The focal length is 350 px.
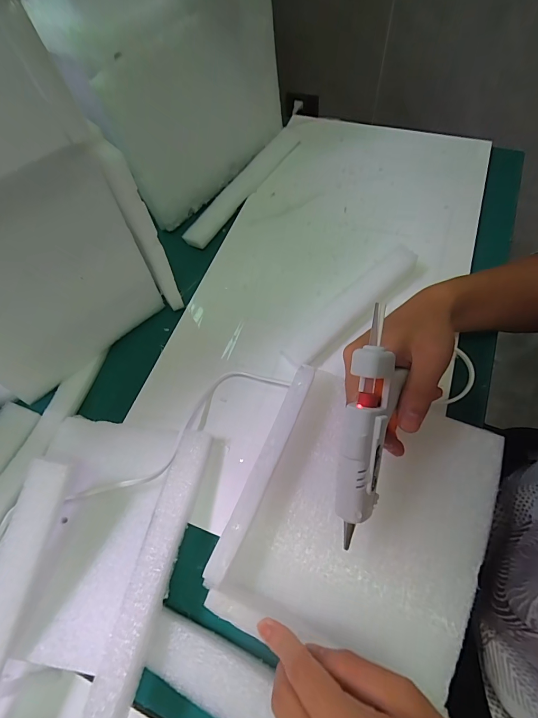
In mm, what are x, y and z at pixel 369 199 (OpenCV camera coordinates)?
(137, -217, 481)

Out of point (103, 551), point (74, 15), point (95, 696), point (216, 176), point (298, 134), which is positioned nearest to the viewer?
point (95, 696)

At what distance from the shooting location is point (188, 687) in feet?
0.81

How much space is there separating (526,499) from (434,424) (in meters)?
0.14

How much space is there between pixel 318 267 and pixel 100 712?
1.422ft

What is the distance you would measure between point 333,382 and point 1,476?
32.0 centimetres

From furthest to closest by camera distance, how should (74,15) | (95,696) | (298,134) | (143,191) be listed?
(298,134) > (143,191) > (74,15) > (95,696)

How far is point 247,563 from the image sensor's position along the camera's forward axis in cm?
28.0

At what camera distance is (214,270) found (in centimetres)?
44.5

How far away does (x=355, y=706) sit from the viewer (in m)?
0.18

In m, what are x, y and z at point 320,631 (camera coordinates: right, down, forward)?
(0.038, 0.199, 0.258)

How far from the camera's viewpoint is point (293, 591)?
0.27 meters

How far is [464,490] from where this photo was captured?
276 mm

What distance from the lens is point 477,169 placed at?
0.46 meters

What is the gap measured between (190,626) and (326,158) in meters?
0.58

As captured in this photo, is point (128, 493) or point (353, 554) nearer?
point (353, 554)

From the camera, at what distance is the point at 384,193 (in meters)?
0.48

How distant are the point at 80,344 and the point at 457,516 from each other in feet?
1.29

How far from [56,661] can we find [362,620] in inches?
8.53

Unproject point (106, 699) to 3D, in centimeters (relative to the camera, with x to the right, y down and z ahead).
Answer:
(-10.5, 21.9, 22.7)

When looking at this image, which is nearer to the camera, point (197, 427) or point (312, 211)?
point (197, 427)

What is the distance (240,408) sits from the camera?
358 millimetres

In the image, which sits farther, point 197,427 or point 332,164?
point 332,164
